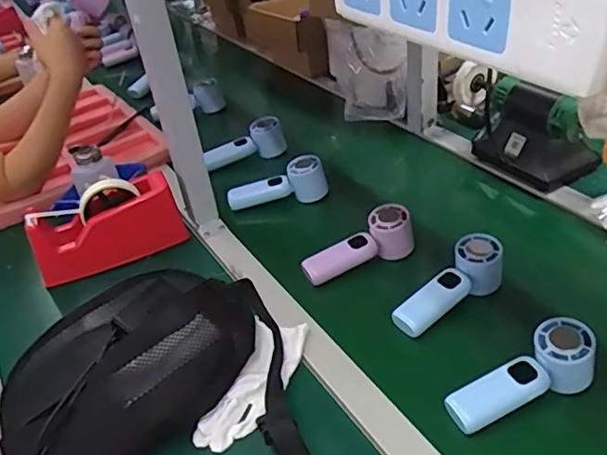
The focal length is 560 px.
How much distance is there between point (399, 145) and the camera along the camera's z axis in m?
1.03

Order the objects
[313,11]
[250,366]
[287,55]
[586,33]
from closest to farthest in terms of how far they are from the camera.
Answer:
[586,33] → [250,366] → [313,11] → [287,55]

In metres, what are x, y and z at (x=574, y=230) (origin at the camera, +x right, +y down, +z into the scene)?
(0.382, 0.004, 0.785)

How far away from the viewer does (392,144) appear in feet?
3.42

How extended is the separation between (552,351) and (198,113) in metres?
0.89

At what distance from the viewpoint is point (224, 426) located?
1.802ft

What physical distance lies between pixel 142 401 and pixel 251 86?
1015 millimetres

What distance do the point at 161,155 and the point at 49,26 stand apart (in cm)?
25.9

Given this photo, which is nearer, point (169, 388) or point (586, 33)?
point (586, 33)

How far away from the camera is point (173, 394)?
0.54 m

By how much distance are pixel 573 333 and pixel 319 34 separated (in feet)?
2.67

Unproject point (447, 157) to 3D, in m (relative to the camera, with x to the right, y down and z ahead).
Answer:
(0.253, -0.123, 0.981)

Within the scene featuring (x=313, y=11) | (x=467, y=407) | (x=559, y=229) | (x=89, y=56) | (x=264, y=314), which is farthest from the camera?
(x=313, y=11)

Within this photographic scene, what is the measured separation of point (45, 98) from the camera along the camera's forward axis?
0.94 m

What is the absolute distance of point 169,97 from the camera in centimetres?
83.6

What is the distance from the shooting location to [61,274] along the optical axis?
0.74m

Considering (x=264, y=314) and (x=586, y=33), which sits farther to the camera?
(x=264, y=314)

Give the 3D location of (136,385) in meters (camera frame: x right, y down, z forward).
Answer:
(-0.163, 0.154, 0.543)

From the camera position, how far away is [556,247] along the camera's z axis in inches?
31.25

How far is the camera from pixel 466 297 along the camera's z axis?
2.140ft

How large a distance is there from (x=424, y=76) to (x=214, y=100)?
1.531 feet

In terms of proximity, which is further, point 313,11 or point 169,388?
point 313,11

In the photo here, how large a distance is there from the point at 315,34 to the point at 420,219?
437 millimetres
